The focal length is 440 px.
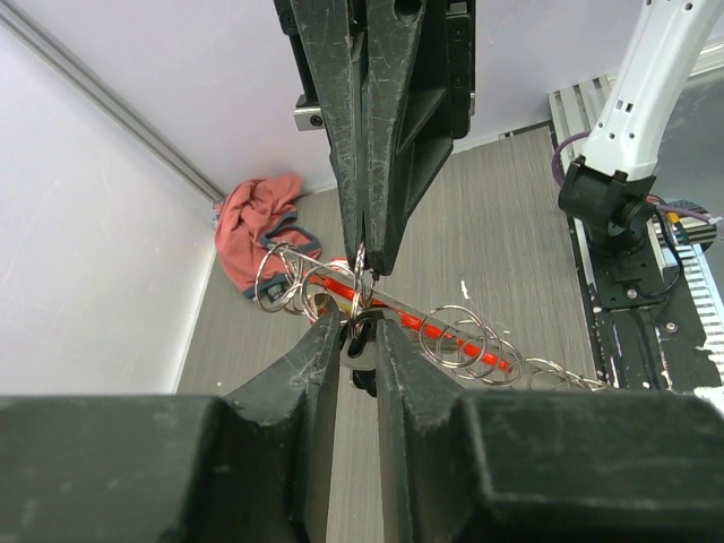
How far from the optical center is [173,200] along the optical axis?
92.7 cm

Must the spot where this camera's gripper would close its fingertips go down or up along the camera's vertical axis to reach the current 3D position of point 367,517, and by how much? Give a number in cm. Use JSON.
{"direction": "down", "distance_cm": 28.8}

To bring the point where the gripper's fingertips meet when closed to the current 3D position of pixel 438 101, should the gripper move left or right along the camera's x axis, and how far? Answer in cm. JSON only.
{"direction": "right", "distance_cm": 3.1}

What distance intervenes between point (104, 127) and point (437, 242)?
25.35 inches

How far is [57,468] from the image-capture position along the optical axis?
30mm

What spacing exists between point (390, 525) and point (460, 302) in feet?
1.872

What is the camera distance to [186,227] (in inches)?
37.22

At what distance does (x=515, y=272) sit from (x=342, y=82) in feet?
1.749

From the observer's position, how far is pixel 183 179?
959 mm

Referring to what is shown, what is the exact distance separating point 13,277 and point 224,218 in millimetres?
341

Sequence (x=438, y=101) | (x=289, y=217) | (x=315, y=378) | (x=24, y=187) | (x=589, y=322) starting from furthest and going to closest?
1. (x=289, y=217)
2. (x=24, y=187)
3. (x=589, y=322)
4. (x=438, y=101)
5. (x=315, y=378)

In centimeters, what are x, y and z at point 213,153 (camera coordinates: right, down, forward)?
(-31.1, -25.2, 92.4)

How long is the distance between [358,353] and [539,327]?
46.9 centimetres

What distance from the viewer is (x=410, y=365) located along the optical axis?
0.098m

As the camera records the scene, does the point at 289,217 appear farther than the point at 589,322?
Yes

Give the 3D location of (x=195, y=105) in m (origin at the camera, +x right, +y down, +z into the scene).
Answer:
(-0.312, -0.313, 0.821)

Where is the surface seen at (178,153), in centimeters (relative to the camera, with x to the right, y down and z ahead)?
(-38.8, -25.4, 92.9)

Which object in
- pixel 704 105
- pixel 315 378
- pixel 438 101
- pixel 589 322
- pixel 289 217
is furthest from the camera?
pixel 289 217

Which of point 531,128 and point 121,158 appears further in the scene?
point 121,158

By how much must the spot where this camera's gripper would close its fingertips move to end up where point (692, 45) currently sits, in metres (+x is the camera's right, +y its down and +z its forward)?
(0.286, -0.212, 0.226)

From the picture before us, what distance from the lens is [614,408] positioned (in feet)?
0.111

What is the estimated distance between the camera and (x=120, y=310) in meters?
0.781

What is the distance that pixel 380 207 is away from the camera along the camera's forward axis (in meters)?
0.137

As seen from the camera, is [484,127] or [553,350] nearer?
[553,350]

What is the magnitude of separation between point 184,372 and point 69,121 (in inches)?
19.10

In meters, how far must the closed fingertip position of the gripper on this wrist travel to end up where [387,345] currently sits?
0.037

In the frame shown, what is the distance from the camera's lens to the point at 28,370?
63.9cm
